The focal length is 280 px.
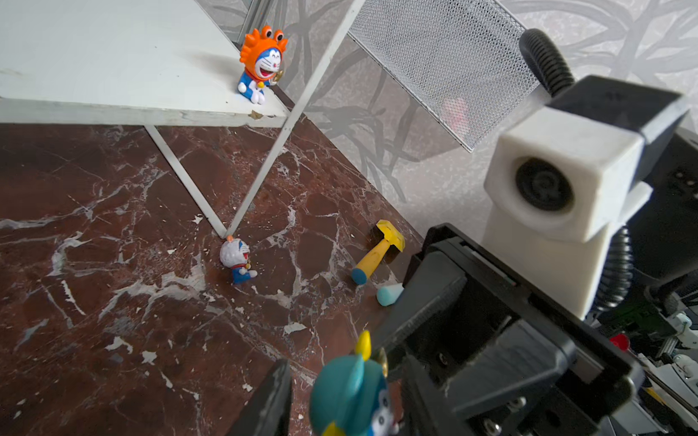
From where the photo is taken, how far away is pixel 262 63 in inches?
7.94

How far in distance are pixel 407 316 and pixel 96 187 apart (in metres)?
0.32

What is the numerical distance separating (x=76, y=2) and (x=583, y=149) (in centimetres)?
26.7

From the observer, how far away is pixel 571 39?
505 mm

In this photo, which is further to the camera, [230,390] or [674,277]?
[230,390]

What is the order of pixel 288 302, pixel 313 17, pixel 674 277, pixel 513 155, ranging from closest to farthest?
pixel 513 155 < pixel 674 277 < pixel 288 302 < pixel 313 17

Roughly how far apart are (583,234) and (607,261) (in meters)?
0.05

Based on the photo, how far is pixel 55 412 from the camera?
0.583 feet

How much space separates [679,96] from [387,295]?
1.193 ft

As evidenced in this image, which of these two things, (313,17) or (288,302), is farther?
(313,17)

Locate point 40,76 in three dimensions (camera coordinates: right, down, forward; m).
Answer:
(-0.137, -0.059, 0.123)

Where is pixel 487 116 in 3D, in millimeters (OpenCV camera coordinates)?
(274, -189, 565)

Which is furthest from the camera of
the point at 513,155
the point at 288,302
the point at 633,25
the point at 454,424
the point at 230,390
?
the point at 633,25

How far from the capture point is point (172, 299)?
0.26m

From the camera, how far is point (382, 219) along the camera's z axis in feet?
1.92

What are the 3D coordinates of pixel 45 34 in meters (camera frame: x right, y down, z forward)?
(-0.152, -0.086, 0.139)

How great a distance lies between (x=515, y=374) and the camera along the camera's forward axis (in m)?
0.10

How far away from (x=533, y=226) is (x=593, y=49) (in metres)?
0.61

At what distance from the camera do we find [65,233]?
0.24m

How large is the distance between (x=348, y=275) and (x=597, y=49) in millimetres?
567

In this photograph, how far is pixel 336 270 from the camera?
0.41 meters

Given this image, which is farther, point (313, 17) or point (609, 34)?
point (313, 17)

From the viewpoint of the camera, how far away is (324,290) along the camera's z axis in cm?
37.3
